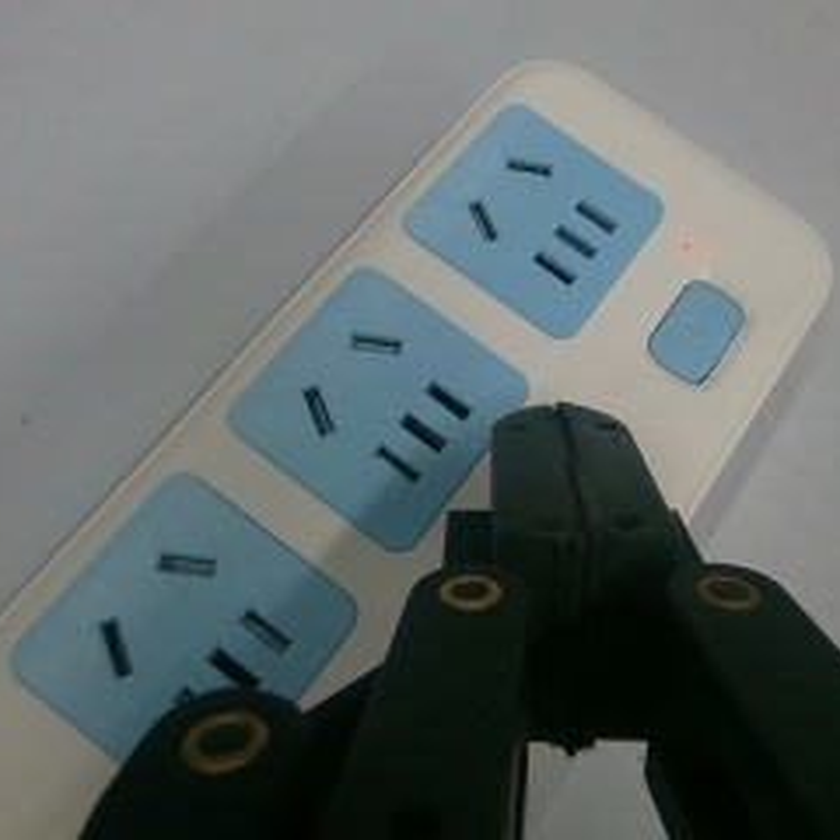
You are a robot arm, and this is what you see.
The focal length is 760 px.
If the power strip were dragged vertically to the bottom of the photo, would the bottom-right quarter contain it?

yes

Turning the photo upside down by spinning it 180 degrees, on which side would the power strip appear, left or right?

left

